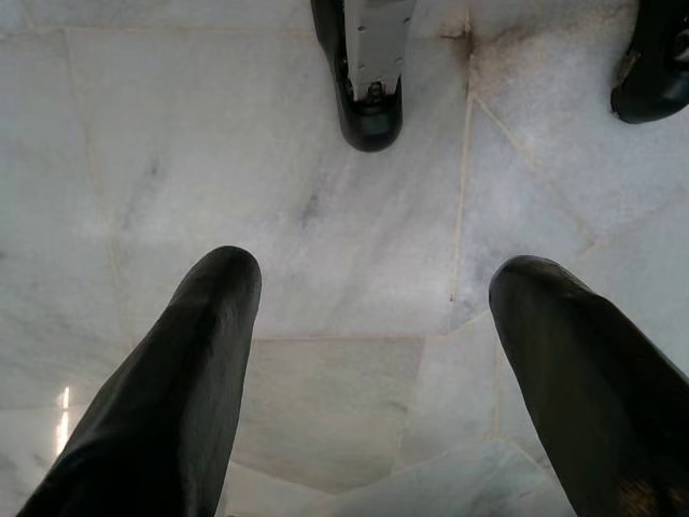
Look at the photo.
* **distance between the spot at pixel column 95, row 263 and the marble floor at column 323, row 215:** 0.309m.
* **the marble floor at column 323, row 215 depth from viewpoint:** 0.552m.
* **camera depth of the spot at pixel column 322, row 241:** 0.562m.
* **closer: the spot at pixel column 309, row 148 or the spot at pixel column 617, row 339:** The spot at pixel column 617, row 339.
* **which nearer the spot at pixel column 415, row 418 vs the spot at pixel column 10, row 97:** The spot at pixel column 10, row 97.
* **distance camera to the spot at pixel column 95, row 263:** 0.572m.
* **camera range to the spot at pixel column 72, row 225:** 0.553m.
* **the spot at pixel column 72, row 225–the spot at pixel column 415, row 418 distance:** 0.543m.
